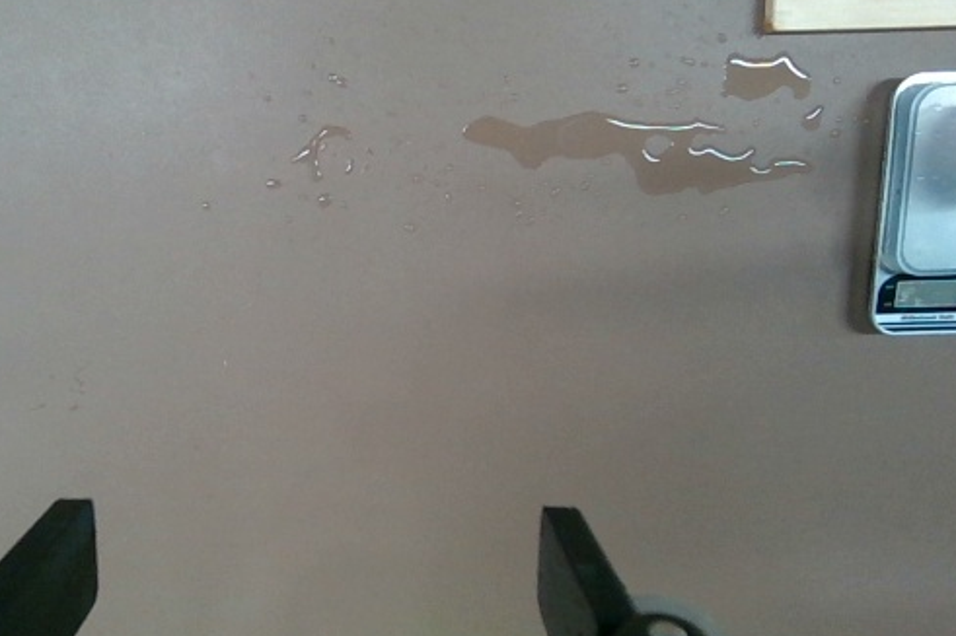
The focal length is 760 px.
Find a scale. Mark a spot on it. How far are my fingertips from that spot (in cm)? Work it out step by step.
Where the fingertips would meet: pixel (318, 548), depth ~ 16.4 cm
Scale: pixel (929, 234), depth ~ 56.4 cm
Forward = object depth - fingertip depth = 56.4 - 16.4 = 40.0 cm
Right of the fingertips ~ 43.5 cm
Down from the fingertips ~ -8.4 cm
Straight-line distance = sqrt(forward**2 + right**2 + down**2) = sqrt(40.0**2 + 43.5**2 + (-8.4)**2) = 59.7 cm
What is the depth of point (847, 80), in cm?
57.8
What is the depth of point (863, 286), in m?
0.611
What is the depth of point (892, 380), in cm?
62.6
